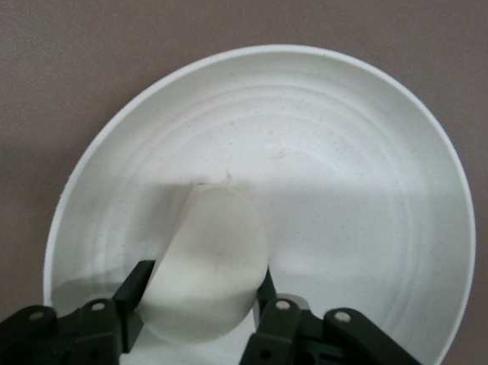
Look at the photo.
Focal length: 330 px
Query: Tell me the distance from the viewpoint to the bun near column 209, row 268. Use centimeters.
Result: 12.4
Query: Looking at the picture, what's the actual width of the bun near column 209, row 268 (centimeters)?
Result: 4.0
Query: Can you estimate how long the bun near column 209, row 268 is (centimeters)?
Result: 6.2
